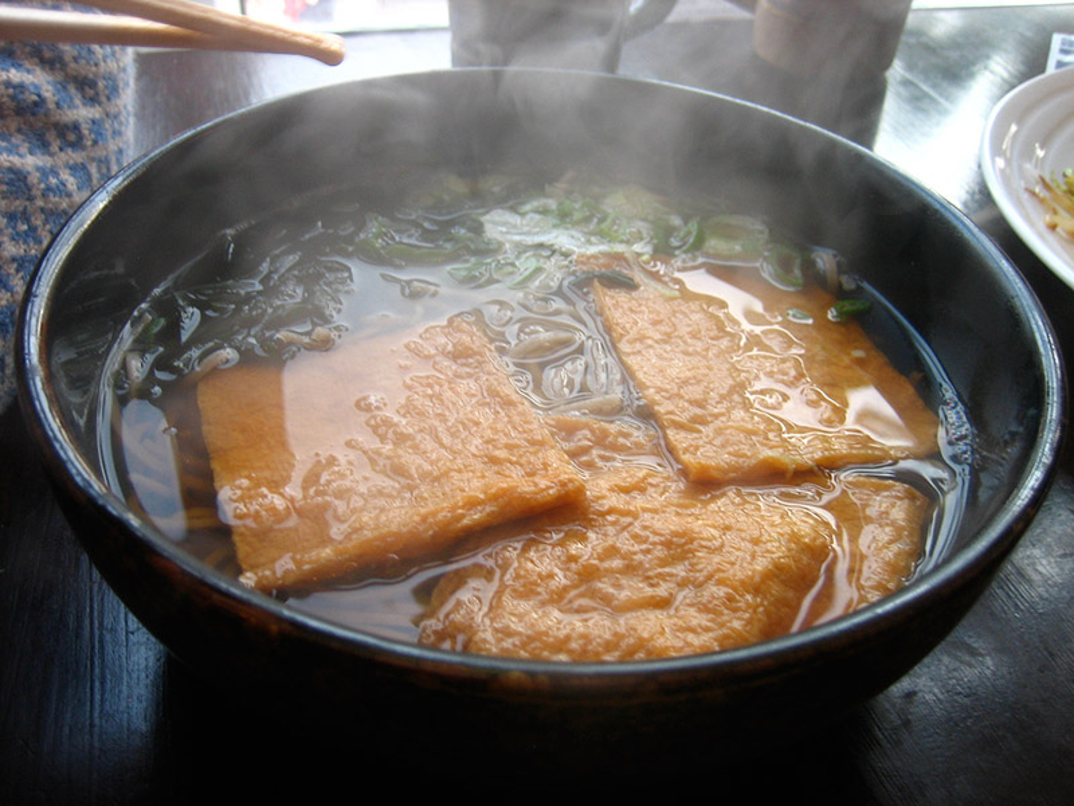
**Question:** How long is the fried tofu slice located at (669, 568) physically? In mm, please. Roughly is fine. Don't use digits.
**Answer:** eighty-two millimetres

